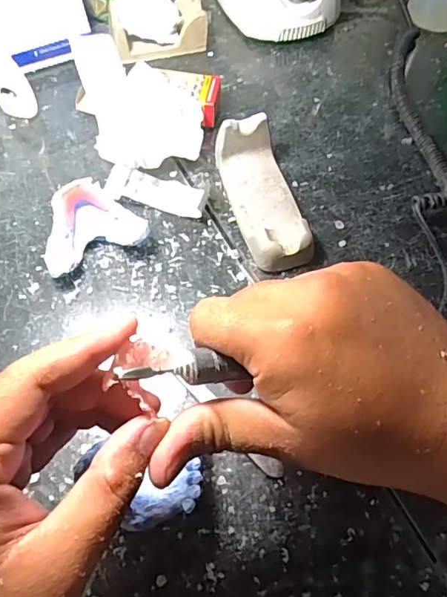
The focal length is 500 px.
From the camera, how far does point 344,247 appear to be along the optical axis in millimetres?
381

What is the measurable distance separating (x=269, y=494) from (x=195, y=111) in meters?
0.297

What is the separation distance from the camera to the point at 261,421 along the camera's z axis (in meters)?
0.222

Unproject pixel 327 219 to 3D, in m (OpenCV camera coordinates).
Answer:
(0.082, -0.062, 0.395)

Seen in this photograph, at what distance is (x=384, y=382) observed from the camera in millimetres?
202

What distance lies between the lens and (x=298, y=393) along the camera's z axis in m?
0.202

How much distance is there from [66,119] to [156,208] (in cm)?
13.3

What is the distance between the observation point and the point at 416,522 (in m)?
0.287

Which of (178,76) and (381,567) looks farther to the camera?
(178,76)

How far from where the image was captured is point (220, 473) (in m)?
0.298

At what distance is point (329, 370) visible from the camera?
0.653ft

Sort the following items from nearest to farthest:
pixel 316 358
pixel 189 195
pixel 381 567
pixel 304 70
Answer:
pixel 316 358
pixel 381 567
pixel 189 195
pixel 304 70

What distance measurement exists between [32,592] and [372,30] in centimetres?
55.4

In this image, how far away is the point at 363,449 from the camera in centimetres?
20.6

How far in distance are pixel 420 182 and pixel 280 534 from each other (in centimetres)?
29.5

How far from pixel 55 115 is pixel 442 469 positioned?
411 mm

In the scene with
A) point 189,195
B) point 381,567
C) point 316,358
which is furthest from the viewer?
point 189,195

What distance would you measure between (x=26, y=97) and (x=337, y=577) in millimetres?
428

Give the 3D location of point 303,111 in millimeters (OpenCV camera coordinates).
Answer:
(73, -170, 454)

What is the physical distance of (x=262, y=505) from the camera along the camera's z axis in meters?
0.290

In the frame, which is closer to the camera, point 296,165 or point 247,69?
point 296,165

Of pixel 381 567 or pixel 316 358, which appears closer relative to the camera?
pixel 316 358

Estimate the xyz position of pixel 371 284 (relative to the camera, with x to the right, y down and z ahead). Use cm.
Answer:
(6.6, -0.6, 22.4)
